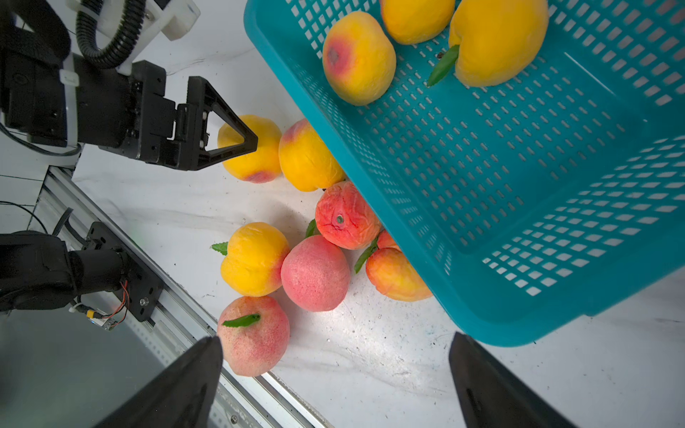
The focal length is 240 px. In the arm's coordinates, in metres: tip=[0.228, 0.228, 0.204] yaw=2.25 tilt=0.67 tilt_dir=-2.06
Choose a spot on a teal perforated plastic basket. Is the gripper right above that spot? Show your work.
Teal perforated plastic basket: at (522, 182)
Where the gripper would land: (379, 294)
Error right in the image ≈ 0.138 m
Error up in the image ≈ 0.102 m
Image right, in the arm's axes = (cos(yaw), sin(yaw)) = (cos(2.25), sin(2.25)) = (-0.628, 0.778)
Image up, in the arm's axes = (-sin(yaw), cos(yaw)) = (-0.778, -0.628)
Move = error right * image right + error up * image up = 0.138 * (-0.628, 0.778) + 0.102 * (-0.778, -0.628) = (-0.166, 0.043) m
Target = tip + move = (0.228, 0.228) + (-0.166, 0.043) = (0.062, 0.271) m
Distance to move = sqrt((-0.166)^2 + 0.043^2) = 0.171 m
Lined up (within 0.02 m)? 0.171 >= 0.02, so no
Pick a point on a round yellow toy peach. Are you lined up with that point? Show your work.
Round yellow toy peach: at (360, 60)
Where the gripper would land: (379, 294)
Error right in the image ≈ -0.012 m
Error up in the image ≈ 0.209 m
Image right, in the arm's axes = (cos(yaw), sin(yaw)) = (cos(2.25), sin(2.25)) = (-0.628, 0.778)
Image up, in the arm's axes = (-sin(yaw), cos(yaw)) = (-0.778, -0.628)
Move = error right * image right + error up * image up = -0.012 * (-0.628, 0.778) + 0.209 * (-0.778, -0.628) = (-0.155, -0.141) m
Target = tip + move = (0.228, 0.228) + (-0.155, -0.141) = (0.073, 0.087) m
Distance to move = sqrt((-0.155)^2 + (-0.141)^2) = 0.210 m
Lined up (within 0.02 m)? 0.210 >= 0.02, so no
